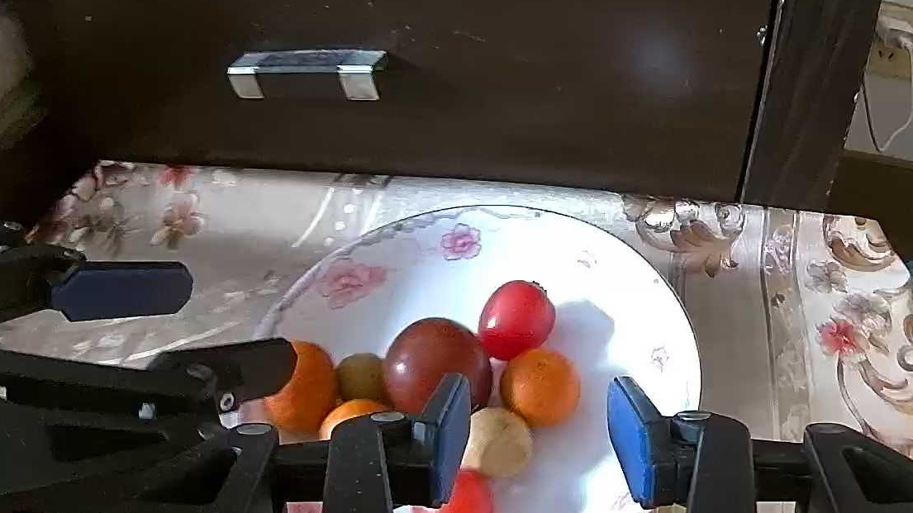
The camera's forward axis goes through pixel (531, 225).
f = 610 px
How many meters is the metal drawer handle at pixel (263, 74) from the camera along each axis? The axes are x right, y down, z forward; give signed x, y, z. (-0.150, -0.088, 0.293)
